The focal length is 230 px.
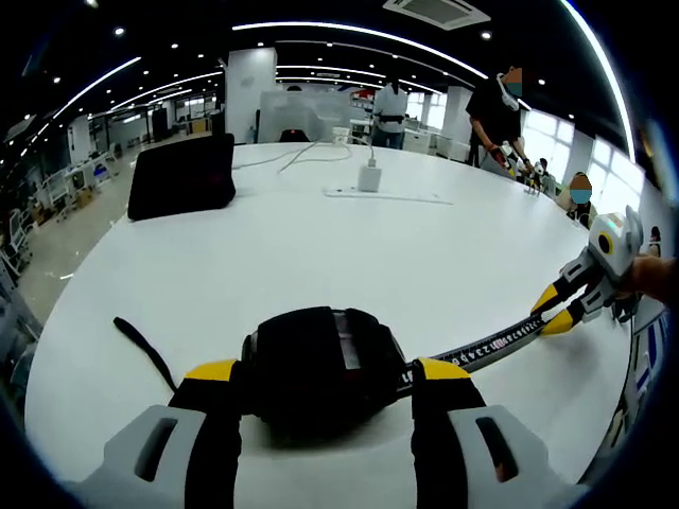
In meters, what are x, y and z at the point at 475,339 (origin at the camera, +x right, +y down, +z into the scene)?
(0.145, 0.082, 0.189)

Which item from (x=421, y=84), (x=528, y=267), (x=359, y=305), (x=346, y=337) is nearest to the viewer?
(x=346, y=337)

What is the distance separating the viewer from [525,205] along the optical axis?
675 millimetres

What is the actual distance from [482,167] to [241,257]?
1.491 meters

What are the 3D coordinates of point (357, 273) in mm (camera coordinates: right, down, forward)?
(25, 15, 259)

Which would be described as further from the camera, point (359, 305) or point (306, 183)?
point (306, 183)

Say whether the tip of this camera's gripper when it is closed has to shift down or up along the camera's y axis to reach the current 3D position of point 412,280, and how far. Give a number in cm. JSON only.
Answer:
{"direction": "up", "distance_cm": 3.5}

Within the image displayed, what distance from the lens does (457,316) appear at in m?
0.213

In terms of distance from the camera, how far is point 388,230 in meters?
0.342

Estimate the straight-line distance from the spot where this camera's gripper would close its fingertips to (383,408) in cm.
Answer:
6.5

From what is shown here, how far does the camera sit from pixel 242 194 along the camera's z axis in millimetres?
420

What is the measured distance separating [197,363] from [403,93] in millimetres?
3141

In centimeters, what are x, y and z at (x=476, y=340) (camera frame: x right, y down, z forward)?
(14.6, 8.3, 18.8)

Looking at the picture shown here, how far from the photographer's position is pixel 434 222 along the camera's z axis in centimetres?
38.9

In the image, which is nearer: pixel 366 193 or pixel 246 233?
pixel 246 233

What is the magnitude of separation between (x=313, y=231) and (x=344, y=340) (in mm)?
249

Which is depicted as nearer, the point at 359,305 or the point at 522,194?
the point at 359,305

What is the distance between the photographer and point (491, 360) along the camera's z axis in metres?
0.163

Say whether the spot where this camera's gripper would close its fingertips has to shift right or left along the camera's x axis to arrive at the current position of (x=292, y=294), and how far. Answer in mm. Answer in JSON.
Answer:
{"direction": "left", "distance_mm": 47}

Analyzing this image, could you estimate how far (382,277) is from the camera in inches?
10.08

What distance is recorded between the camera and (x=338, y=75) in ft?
15.085

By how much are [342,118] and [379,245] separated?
939mm

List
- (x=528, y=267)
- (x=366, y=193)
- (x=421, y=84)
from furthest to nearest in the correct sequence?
(x=421, y=84)
(x=366, y=193)
(x=528, y=267)

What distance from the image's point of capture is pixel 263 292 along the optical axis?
0.741 ft

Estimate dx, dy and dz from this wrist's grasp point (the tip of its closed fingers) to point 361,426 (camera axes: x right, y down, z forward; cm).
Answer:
(1.5, 6.0, 1.2)

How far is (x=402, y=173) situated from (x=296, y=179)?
337mm

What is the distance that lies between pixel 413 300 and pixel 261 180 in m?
0.432
